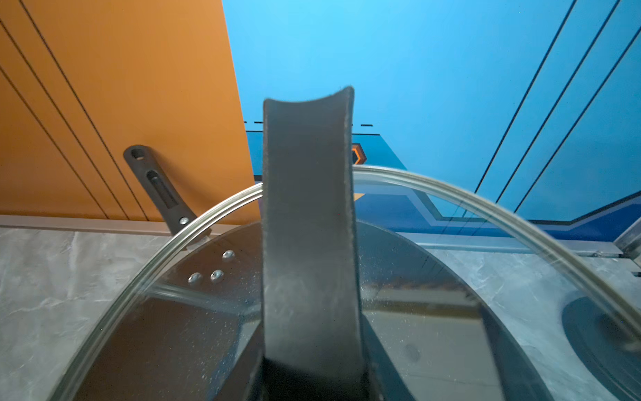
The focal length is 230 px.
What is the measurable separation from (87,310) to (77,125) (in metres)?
0.219

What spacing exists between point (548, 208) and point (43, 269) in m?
0.719

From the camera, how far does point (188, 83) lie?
25.9 cm

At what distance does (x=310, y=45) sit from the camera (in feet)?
0.769

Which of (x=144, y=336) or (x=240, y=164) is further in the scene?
(x=240, y=164)

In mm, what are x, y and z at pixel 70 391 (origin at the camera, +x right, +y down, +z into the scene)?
(-139, 99, 127)

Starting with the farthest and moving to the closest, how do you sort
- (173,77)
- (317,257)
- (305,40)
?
(173,77) > (305,40) > (317,257)

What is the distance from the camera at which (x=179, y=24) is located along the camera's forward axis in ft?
0.735

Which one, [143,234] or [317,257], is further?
[143,234]

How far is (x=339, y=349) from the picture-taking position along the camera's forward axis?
0.068m

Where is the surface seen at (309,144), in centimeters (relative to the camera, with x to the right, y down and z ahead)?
(-0.4, -2.0, 8.9)

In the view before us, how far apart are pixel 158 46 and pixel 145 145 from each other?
12.9 centimetres

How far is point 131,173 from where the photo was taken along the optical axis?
13.43 inches

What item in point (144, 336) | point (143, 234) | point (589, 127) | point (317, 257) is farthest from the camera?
point (143, 234)

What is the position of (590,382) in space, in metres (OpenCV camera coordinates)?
(0.262, 0.165, 0.238)

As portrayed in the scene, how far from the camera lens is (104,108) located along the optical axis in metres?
0.279

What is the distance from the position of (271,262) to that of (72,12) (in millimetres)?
334

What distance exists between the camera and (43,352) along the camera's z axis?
0.237m

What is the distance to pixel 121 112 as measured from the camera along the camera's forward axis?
282mm

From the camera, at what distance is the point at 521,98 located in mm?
263

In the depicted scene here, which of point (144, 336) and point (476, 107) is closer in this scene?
point (144, 336)

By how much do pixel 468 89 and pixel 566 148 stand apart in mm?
160

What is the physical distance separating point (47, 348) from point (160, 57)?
0.310 m
